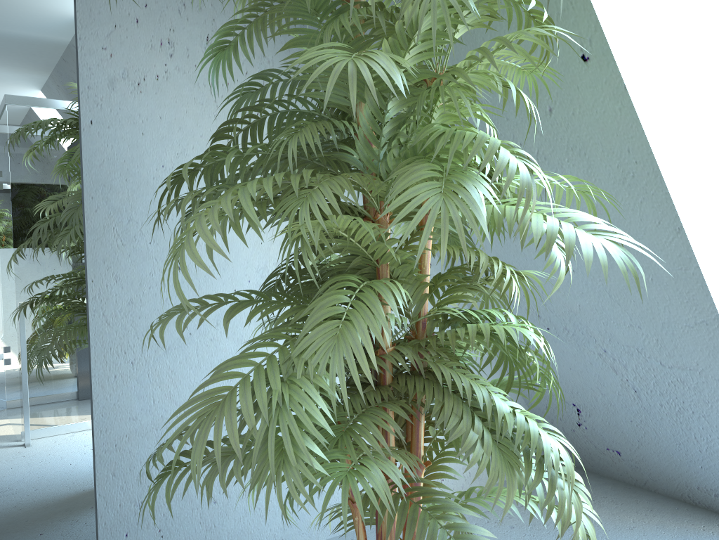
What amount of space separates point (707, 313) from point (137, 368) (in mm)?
1800

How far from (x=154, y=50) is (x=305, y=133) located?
120 centimetres

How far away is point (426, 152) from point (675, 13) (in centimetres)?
114

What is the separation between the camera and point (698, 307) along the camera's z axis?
1.92m

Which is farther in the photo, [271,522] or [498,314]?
[271,522]

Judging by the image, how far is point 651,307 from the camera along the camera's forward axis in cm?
205

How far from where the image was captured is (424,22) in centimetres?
107

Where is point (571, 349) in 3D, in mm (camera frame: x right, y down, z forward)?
(856, 321, 2509)

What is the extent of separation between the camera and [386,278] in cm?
112

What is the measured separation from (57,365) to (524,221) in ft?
5.07

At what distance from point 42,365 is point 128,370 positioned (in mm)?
251

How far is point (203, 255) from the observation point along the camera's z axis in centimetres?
213

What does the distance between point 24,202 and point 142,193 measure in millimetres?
340

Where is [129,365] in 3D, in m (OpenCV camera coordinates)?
(-0.74, 0.31, 2.00)

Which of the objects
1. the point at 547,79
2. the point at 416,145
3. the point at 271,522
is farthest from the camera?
the point at 271,522

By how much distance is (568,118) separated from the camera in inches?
70.3

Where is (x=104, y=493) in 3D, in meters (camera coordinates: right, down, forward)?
(-0.80, 0.70, 1.96)

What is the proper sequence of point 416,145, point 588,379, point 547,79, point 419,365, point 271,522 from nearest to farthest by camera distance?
point 416,145 < point 419,365 < point 547,79 < point 271,522 < point 588,379

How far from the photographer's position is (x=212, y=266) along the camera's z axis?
84.7 inches

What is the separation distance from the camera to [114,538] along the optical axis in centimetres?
198

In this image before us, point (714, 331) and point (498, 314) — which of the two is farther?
point (714, 331)

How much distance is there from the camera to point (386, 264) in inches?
46.4

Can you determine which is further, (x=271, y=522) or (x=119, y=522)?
(x=271, y=522)
